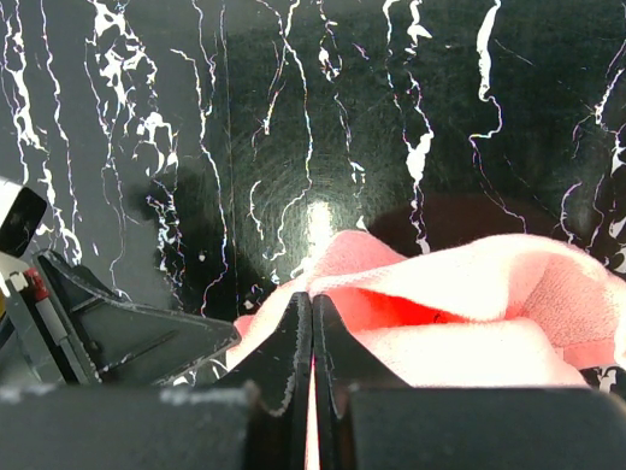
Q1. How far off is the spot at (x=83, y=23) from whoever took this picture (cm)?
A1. 35.1

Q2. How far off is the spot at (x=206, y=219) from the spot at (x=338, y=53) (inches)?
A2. 5.7

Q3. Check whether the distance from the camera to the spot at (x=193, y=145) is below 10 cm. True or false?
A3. False.

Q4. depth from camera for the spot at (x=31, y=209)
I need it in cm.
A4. 30.1

